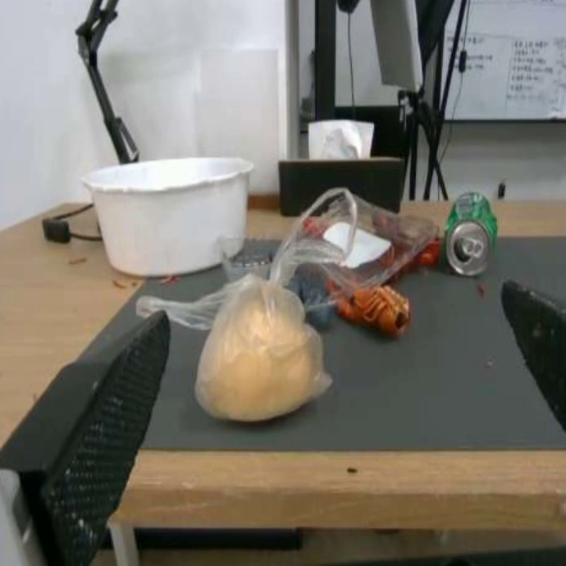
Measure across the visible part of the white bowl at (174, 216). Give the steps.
Physical size ≈ 18.5 cm
Edges: (99, 223), (246, 210)
Size in pixels = √((246 - 99)² + (223 - 210)²) = 148 px
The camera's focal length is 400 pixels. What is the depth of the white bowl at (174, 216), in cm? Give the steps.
Distance = focal length · physical size / size in pixels = 400 · 18.5 / 148 = 50.0 cm
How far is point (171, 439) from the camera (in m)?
0.27
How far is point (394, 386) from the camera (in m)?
0.31
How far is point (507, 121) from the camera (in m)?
2.46
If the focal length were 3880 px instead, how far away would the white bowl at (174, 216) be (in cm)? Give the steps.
Distance = focal length · physical size / size in pixels = 3880 · 18.5 / 148 = 485.0 cm
